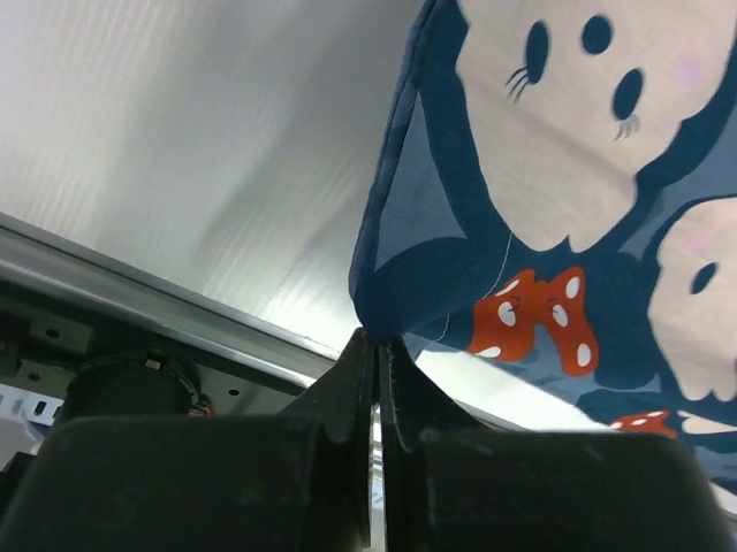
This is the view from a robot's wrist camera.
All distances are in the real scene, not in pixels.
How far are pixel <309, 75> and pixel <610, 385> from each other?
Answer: 25.7 centimetres
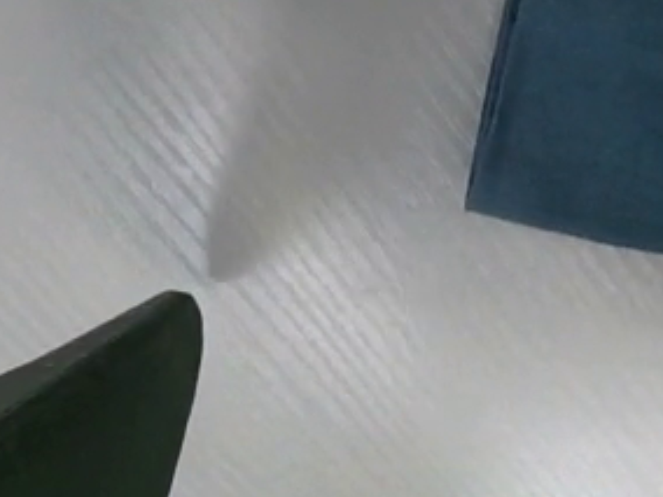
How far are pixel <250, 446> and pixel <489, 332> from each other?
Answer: 5.5 centimetres
